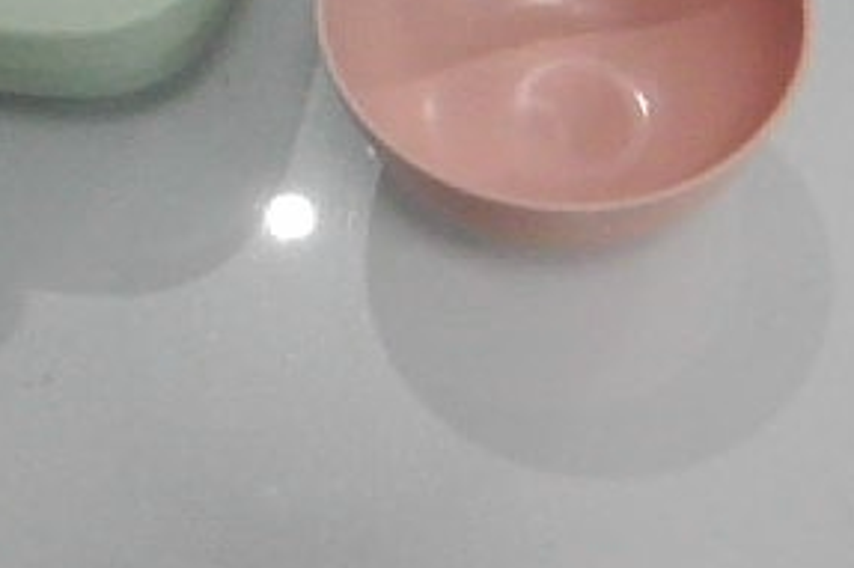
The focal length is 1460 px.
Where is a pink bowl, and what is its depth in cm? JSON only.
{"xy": [563, 22], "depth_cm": 45.3}
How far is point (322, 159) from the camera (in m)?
0.439
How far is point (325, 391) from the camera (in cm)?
40.4
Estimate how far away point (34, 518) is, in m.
0.383
